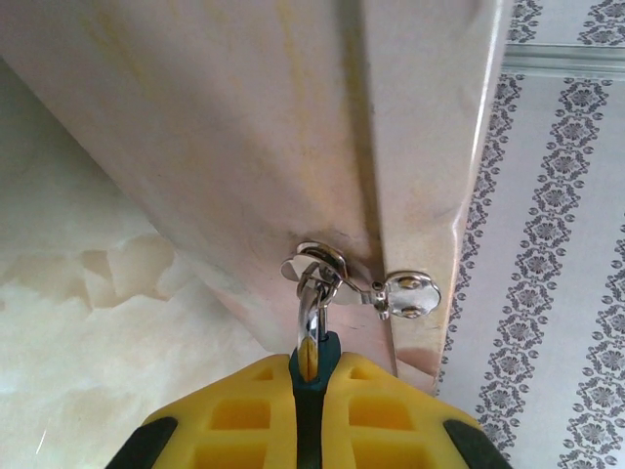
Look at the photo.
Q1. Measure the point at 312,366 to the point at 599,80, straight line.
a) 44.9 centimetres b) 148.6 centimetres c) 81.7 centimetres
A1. c

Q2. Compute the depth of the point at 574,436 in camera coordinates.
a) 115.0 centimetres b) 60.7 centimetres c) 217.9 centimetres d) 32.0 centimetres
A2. b

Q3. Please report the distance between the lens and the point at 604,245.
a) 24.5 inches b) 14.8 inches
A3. a

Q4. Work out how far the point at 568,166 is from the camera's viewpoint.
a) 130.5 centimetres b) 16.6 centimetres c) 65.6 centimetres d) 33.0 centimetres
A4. c

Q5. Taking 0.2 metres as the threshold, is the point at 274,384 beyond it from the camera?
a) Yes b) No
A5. b

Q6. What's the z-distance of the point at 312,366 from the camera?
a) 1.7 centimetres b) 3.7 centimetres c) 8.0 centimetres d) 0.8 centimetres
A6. c

